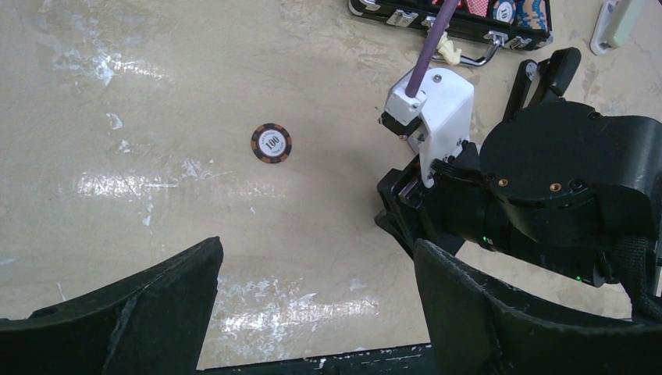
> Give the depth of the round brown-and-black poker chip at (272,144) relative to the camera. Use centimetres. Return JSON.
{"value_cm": 33.0}
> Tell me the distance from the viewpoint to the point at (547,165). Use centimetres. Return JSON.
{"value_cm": 14.9}
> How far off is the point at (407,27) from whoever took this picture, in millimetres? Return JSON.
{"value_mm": 405}
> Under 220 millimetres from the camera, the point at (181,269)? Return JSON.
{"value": true}
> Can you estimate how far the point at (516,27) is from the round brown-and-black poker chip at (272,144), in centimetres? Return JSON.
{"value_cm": 34.6}
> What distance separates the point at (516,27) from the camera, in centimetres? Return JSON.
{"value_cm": 42.2}
